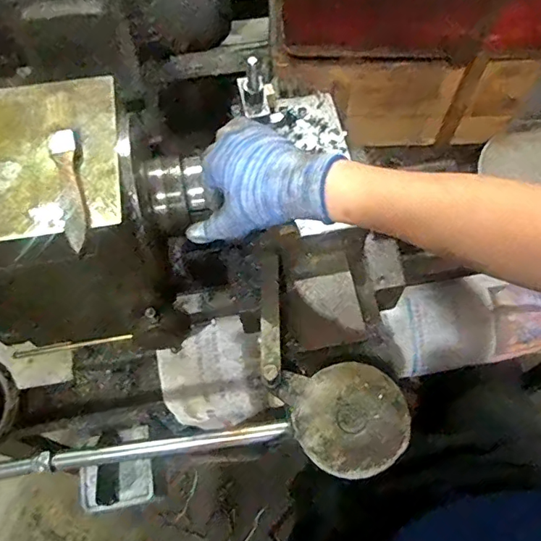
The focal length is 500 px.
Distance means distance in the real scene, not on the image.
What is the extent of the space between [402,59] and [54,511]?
127.6 cm

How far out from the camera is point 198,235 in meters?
0.44

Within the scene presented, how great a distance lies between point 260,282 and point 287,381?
10.6cm

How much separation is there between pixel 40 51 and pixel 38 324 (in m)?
0.34

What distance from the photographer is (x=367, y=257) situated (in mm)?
533

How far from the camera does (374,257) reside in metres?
0.53

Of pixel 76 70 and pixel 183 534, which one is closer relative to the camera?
pixel 76 70

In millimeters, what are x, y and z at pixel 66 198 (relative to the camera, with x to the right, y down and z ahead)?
(-152, -53, 383)

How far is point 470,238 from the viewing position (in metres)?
0.35

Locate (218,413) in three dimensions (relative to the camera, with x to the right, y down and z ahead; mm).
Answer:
(-67, 187, 638)

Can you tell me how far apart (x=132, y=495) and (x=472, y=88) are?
2.312ft

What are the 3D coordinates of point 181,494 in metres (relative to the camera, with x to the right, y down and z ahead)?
(-0.221, 0.558, 1.214)

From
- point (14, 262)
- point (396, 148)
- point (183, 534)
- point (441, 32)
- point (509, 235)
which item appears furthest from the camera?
point (183, 534)

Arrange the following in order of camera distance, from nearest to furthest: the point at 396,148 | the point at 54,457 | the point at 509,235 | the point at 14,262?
the point at 509,235, the point at 14,262, the point at 54,457, the point at 396,148

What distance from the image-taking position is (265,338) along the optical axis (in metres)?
0.46

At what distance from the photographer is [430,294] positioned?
0.62 meters

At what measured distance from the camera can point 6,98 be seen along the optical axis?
0.44 meters

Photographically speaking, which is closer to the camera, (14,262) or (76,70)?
(14,262)

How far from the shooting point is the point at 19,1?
575 mm

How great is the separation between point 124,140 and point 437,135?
0.51 meters

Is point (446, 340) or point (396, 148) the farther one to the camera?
point (396, 148)

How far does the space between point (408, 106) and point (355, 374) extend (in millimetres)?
432

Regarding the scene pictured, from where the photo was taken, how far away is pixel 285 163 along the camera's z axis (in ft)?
1.31
